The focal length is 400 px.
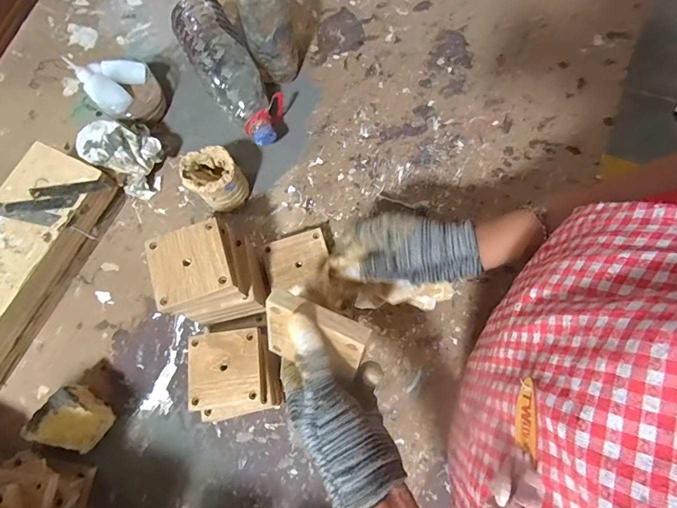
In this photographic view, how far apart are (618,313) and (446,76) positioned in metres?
0.550

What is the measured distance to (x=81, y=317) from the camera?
1.777ft

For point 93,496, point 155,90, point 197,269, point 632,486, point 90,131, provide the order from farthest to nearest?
point 155,90
point 90,131
point 93,496
point 197,269
point 632,486

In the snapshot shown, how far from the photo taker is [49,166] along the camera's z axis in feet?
1.714

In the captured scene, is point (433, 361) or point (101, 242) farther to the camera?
point (101, 242)

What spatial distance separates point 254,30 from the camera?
0.526 meters

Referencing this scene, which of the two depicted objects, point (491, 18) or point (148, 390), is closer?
point (148, 390)

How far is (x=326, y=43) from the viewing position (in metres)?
0.658

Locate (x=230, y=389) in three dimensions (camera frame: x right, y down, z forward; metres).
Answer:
(-0.119, 0.150, 0.442)

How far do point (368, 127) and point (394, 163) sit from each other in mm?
74

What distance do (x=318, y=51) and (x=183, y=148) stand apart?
0.885 ft

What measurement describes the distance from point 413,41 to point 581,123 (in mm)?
289

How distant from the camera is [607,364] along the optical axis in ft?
0.520

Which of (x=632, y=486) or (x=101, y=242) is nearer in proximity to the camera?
(x=632, y=486)

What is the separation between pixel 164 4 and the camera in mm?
685

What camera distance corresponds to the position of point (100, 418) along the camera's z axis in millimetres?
461

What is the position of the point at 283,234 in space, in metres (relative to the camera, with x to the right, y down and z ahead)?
(-0.078, -0.027, 0.562)

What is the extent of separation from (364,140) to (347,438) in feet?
1.455

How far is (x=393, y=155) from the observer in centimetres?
58.8

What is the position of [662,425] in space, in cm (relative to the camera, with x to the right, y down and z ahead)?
(11.5, 6.1, 14.2)

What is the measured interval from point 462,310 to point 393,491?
272 mm

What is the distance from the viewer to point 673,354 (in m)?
0.141

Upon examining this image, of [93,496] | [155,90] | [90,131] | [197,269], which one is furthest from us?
[155,90]
